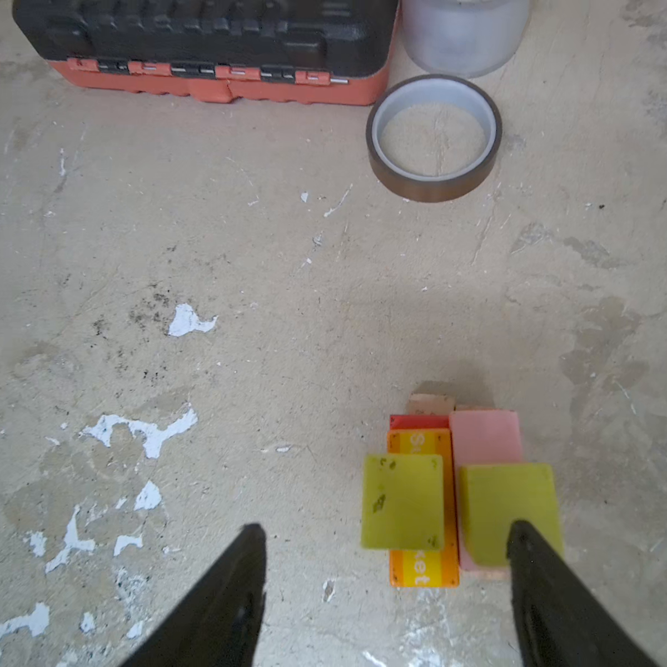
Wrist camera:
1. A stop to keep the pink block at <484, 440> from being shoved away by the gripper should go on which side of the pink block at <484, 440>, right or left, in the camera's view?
right
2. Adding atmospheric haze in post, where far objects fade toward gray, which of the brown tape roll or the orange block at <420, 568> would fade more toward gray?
the brown tape roll
